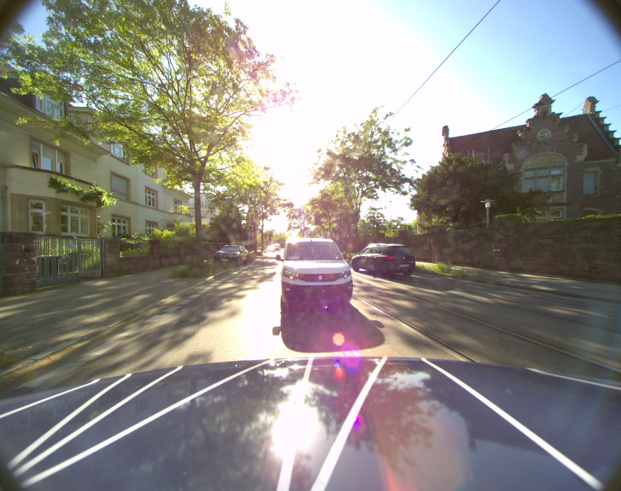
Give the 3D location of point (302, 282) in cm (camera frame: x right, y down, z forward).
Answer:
(-20, 76, 484)

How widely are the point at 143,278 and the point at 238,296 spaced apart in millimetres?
6339

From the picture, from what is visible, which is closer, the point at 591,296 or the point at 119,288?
the point at 591,296

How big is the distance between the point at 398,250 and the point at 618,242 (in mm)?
6747

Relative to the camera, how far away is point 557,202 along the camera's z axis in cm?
2398

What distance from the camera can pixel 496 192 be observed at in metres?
16.7

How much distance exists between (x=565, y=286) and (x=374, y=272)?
675 centimetres

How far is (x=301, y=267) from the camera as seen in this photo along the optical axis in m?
5.65

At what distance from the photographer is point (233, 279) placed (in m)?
11.0

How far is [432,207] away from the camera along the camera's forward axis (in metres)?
20.4

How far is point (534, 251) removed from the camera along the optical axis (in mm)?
9578

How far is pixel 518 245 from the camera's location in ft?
33.7

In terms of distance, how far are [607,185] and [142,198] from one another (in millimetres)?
49575

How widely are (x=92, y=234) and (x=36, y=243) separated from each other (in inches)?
300

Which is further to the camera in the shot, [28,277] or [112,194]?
[112,194]

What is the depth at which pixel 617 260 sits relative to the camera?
23.6 ft

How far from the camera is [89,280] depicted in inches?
381

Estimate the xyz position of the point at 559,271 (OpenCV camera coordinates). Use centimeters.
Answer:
(991, 94, 873)

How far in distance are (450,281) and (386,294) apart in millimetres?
4526

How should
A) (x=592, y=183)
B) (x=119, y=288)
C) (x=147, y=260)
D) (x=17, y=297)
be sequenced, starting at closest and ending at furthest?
(x=17, y=297), (x=119, y=288), (x=147, y=260), (x=592, y=183)

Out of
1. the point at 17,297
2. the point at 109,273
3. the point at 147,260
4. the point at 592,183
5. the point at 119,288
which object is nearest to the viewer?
the point at 17,297

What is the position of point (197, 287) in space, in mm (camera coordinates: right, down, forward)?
(-4692, 1623, 8957)
